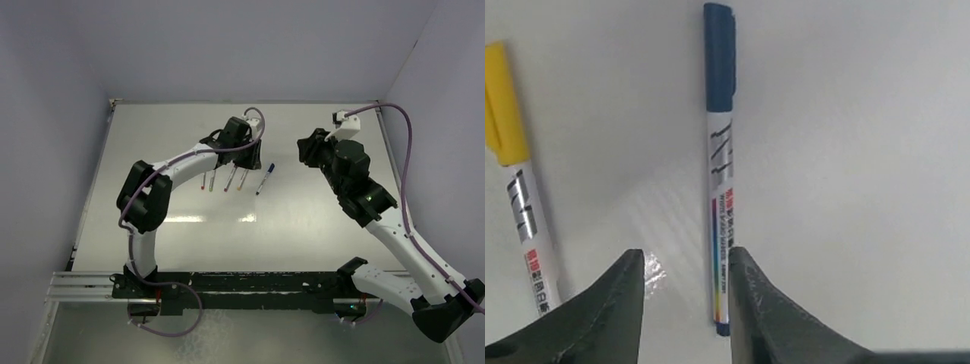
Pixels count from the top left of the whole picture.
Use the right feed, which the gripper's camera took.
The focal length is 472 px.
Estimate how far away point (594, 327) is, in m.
0.085
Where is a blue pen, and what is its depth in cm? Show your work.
Pixel: (721, 162)
Edges: (718, 3), (727, 335)
Size in pixels = √((727 - 718)² + (335 - 3)²) = 332 px
Physical size ≈ 14.3 cm
Distance from the camera = focal length × physical size / size in pixels = 472 × 14.3 / 332 = 20.3 cm
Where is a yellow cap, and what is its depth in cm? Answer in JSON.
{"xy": [496, 102], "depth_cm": 15.8}
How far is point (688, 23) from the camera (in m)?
0.186
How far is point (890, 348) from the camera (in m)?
0.258
